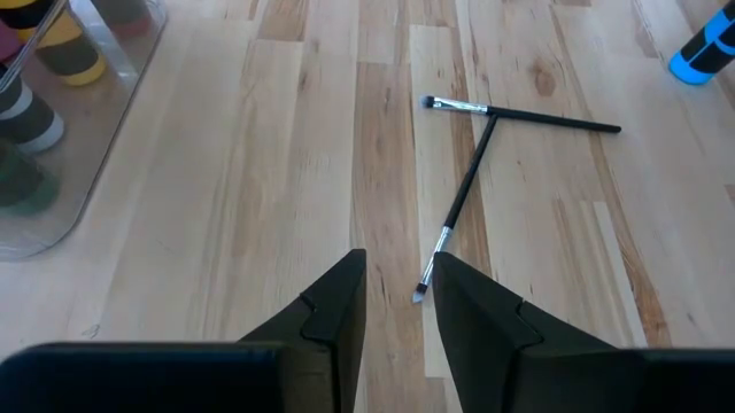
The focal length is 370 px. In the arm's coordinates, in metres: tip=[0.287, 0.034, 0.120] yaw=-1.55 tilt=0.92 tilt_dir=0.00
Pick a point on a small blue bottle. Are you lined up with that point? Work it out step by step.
Small blue bottle: pixel (705, 55)
Going straight down, the gripper lands at: (383, 354)
Offset right in the picture: about 0.258 m
Offset up in the picture: about 0.217 m
Picture right, in the arm's axes = (cos(yaw), sin(yaw)) = (cos(-1.55), sin(-1.55)) = (0.021, -1.000)
Picture up, in the arm's axes = (-sin(yaw), cos(yaw)) = (1.000, 0.021)
Move = offset right * picture right + offset up * picture up = 0.258 * (0.021, -1.000) + 0.217 * (1.000, 0.021) = (0.222, -0.253) m
New position = tip + move = (0.287, 0.034) + (0.222, -0.253) = (0.509, -0.219) m
Length of the move = sqrt(0.222^2 + (-0.253)^2) = 0.337 m
Lined up (within 0.02 m)? 0.337 >= 0.02, so no
